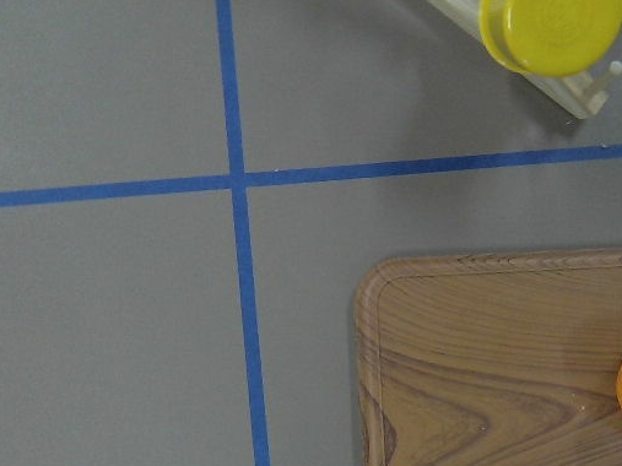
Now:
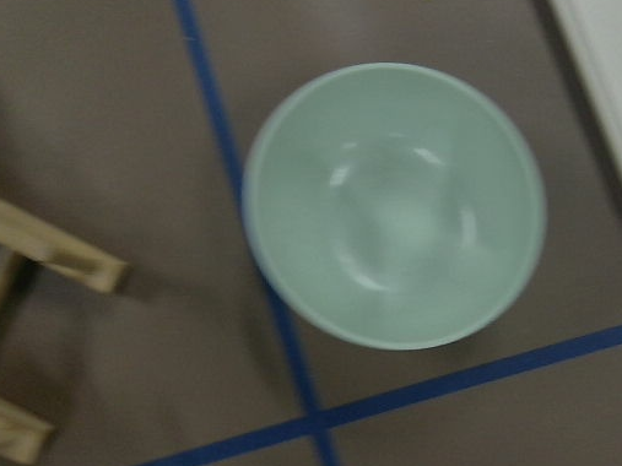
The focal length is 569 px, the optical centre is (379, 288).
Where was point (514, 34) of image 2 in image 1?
out of view
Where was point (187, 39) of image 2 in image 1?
out of view
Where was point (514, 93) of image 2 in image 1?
out of view
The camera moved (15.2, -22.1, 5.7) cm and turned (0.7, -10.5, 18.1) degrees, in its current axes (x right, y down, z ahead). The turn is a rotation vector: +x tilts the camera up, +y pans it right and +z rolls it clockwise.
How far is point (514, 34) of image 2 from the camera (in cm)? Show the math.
In image 1: out of view, so can't triangulate
Estimated depth ≈ 33.2 cm
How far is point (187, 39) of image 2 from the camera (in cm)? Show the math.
In image 1: out of view, so can't triangulate
Estimated depth ≈ 33.6 cm
